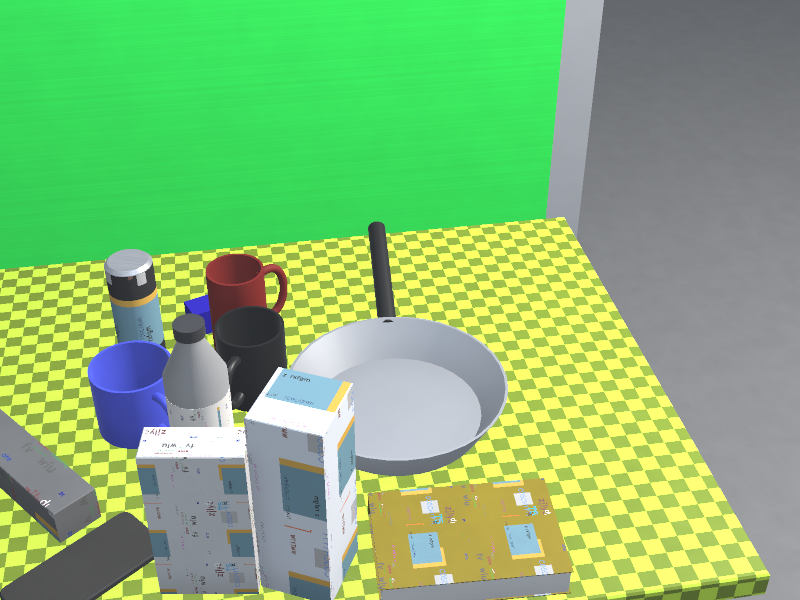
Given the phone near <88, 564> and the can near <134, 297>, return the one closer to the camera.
The nearer one is the phone.
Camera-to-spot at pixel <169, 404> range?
About 105.6 centimetres from the camera.
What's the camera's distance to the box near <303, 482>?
91.9 centimetres, roughly.
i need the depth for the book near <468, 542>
About 102.5 centimetres.
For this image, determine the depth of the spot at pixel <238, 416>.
Estimated at 121.1 centimetres.
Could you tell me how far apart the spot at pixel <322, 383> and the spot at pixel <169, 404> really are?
roughly 20.0 centimetres
